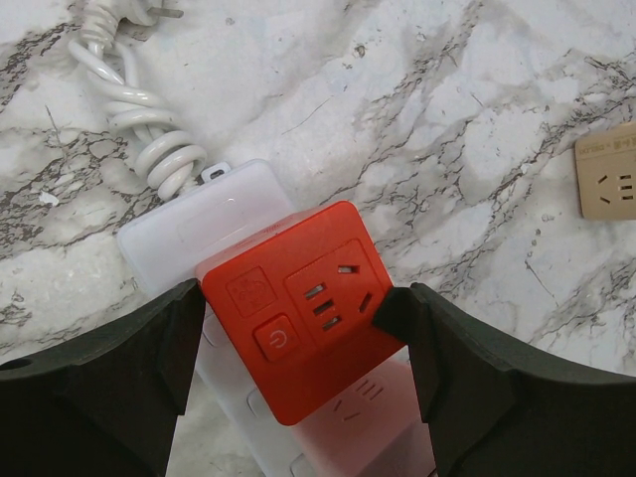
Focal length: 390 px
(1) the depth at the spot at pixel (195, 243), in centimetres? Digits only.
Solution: 17.6
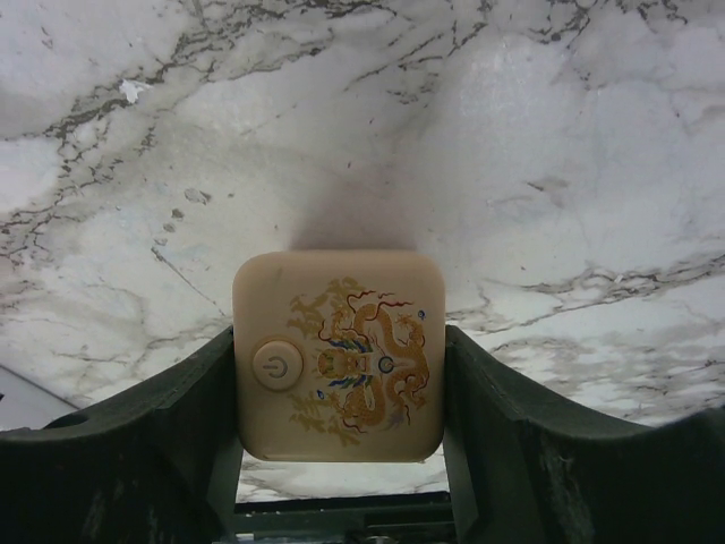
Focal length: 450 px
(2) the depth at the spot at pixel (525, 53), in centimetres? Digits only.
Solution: 12.4
